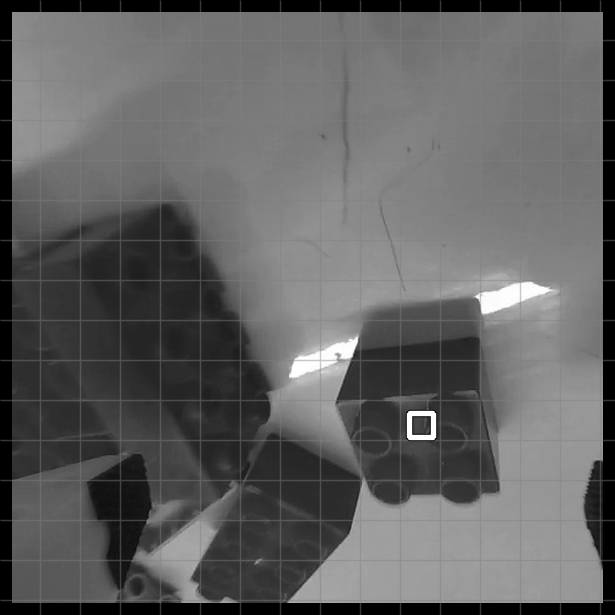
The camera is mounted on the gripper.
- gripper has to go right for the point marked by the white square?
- yes
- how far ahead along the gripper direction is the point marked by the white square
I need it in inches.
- 0.5 in
